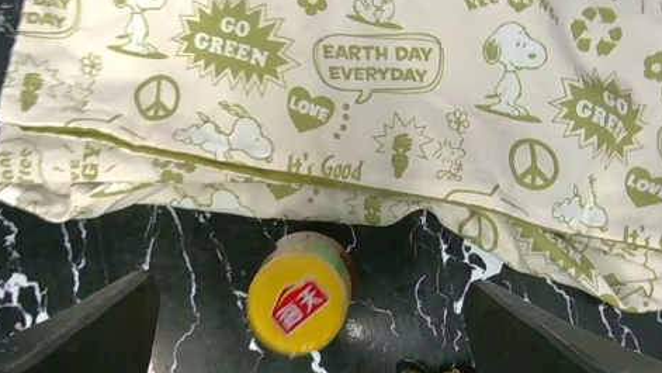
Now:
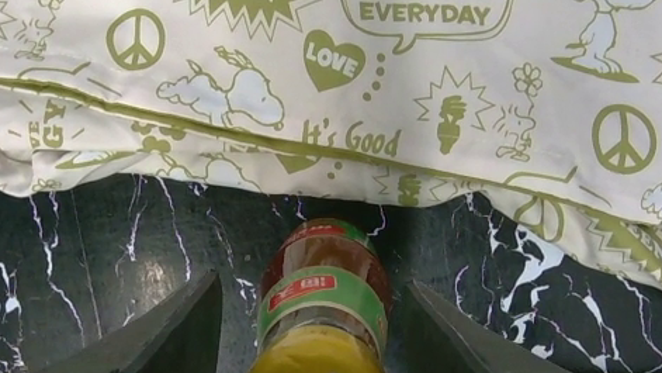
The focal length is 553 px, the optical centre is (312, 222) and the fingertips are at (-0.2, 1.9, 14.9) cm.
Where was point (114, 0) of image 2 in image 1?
[141, 68]
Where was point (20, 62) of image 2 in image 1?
[66, 114]
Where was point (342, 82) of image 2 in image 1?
[317, 125]
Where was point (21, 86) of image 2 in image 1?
[66, 133]
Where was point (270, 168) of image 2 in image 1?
[262, 195]
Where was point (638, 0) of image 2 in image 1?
[534, 62]
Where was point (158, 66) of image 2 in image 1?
[174, 117]
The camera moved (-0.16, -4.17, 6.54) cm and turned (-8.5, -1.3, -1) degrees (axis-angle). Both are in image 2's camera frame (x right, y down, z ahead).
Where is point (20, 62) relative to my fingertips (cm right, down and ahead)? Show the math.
In image 1: (66, 114)
Lens distortion: small
With the camera's turn undone = (66, 114) rotated by (8.5, 1.3, 1) degrees = (74, 23)
Parallax in x = 74 - 20 = 54 px
Pixels from centre = 74 - 312 = -238 px
Depth = (focal length * move right - pixels from centre * move ahead) / parallax = (553 * (-0.16) - (-238) * 6.54) / 54 = (-88.48 - (-1556.52)) / 54 = 1468.04 / 54 = 27.2 cm
Right of the camera ≈ -14.5 cm
Down from the camera ≈ -8.0 cm
From the fingertips = (right, down, depth) - fingertips = (-14.5, -8.0, 27.2) - (-0.2, 1.9, 14.9) = (-14.3, -9.9, 12.3) cm
Would closing now pinch that exact spot? no
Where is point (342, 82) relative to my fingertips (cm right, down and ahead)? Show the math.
In image 1: (317, 125)
Lens distortion: small
With the camera's turn undone = (317, 125) rotated by (8.5, 1.3, 1) degrees = (333, 38)
Parallax in y = 38 - 82 = -44 px
Pixels from centre = 38 - 222 = -184 px
Depth = (focal length * move down - pixels from centre * move ahead) / parallax = (553 * (-4.17) - (-184) * 6.54) / (-44) = (-2306.01 - (-1203.36)) / (-44) = -1102.65 / (-44) = 25.1 cm
Right of the camera = (x - centre x) * depth / focal length = (342 - 312) * 25.1 / 553 = 1.4 cm
Down from the camera = (y - centre y) * depth / focal length = (82 - 222) * 25.1 / 553 = -6.4 cm
From the fingertips = (right, down, depth) - fingertips = (1.4, -6.4, 25.1) - (-0.2, 1.9, 14.9) = (1.6, -8.3, 10.2) cm
Would closing now pinch that exact spot? no
